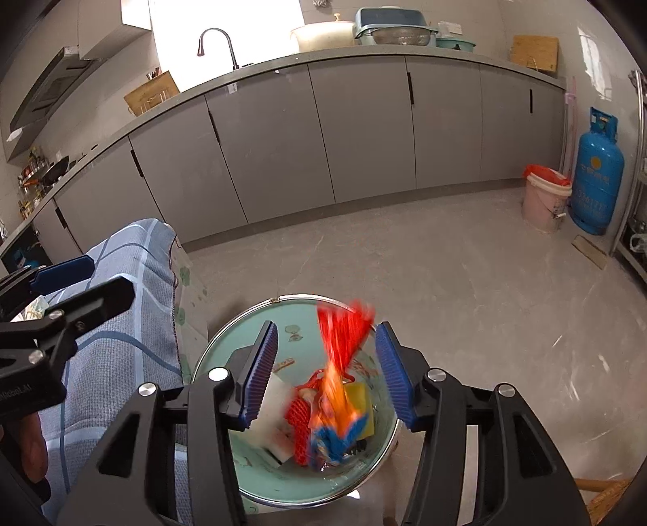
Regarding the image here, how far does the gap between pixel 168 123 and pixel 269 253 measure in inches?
30.10

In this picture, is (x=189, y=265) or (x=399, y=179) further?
(x=399, y=179)

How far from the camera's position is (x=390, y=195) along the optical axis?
115.7cm

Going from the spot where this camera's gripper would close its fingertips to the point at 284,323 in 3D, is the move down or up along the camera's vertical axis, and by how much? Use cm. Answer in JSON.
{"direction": "down", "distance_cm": 3.5}

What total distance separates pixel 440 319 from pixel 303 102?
928 mm

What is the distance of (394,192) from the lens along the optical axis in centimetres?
114.0

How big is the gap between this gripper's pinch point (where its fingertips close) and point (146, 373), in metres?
0.18

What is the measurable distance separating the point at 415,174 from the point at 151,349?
119.5cm

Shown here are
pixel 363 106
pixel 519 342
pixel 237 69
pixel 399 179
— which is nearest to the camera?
pixel 519 342

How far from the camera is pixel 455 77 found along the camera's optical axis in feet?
2.51

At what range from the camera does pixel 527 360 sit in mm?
491

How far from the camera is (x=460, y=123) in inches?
36.01

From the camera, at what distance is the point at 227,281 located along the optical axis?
100.7 cm

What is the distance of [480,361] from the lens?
1.781 ft

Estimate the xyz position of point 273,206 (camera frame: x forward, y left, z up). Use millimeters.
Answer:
(1125, 234, 276)

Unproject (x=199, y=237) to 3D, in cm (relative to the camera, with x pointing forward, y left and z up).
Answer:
(117.0, 64.3, 14.6)

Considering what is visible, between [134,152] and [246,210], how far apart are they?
0.65 metres

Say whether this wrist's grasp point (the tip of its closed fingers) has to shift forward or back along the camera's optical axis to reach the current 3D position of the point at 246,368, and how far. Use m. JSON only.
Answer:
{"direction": "back", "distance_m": 0.047}

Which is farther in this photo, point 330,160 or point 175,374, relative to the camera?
point 330,160

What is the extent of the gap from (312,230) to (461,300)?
2.373 ft

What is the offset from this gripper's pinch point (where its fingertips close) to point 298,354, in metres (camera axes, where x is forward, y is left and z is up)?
(0.223, 0.038, -0.094)

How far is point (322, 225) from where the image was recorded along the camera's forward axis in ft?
3.86

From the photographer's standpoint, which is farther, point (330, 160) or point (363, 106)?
point (330, 160)

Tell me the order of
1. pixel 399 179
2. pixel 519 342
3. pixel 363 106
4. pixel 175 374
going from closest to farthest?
pixel 175 374 < pixel 519 342 < pixel 363 106 < pixel 399 179

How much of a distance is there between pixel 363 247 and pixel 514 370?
72.2 cm

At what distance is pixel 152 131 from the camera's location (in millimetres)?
787

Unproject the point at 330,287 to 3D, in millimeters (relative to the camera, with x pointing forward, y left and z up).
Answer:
(875, -23, -74)
